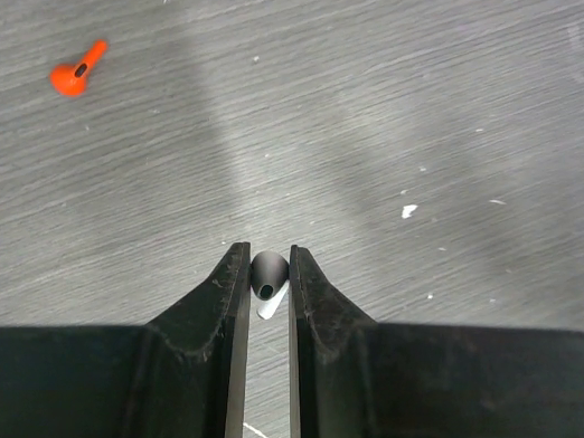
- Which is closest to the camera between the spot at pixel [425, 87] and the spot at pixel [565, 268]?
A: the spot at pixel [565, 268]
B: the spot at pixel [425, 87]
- B
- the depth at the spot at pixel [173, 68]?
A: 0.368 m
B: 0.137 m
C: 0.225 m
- C
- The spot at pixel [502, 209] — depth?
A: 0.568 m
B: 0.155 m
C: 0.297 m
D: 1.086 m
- C
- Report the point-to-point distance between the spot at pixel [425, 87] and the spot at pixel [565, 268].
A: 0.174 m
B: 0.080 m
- A
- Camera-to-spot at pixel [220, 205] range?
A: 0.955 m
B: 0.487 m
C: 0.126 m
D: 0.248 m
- D
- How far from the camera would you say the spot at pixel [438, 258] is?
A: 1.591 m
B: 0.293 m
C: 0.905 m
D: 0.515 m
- B
